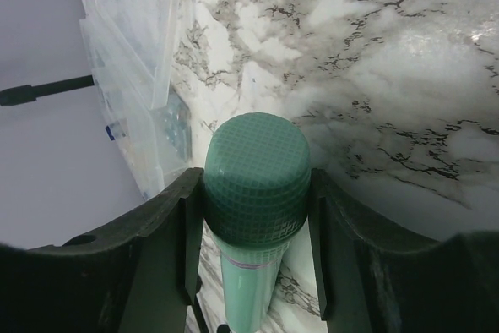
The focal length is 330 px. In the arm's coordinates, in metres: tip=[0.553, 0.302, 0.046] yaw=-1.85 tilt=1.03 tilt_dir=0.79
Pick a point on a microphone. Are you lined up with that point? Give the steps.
Microphone: pixel (257, 168)
Where the gripper would land, going straight down: (300, 159)
Error right in the picture ≈ 0.028 m (as if seen from straight overhead; perspective puts the point's pixel left of the landing spot)
Error up in the picture ≈ 0.024 m (as if seen from straight overhead; perspective puts the point's pixel below the landing spot)
Picture right, in the arm's axes = (cos(yaw), sin(yaw)) = (cos(-1.85), sin(-1.85)) = (-0.276, -0.961)
Picture up, in the arm's axes = (-sin(yaw), cos(yaw)) = (0.961, -0.276)
Move = error right × picture right + error up × picture up = 0.028 × (-0.276, -0.961) + 0.024 × (0.961, -0.276) = (0.015, -0.034) m
New position = tip + move = (0.553, 0.302) + (0.015, -0.034) = (0.568, 0.268) m
Length of the move = √(0.015² + (-0.034)²) = 0.037 m
Lined up (within 0.02 m)? 0.037 ≥ 0.02, so no
